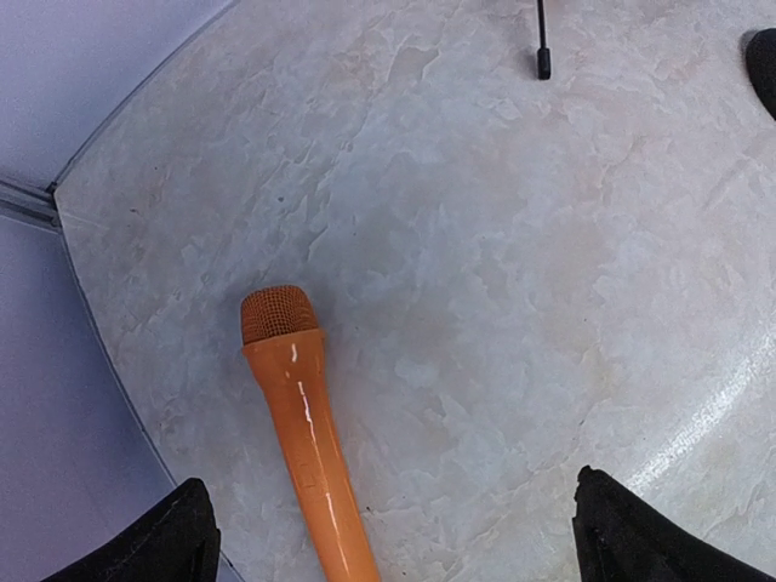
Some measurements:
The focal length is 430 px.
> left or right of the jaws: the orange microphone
Left
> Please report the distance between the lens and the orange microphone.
22.5 cm
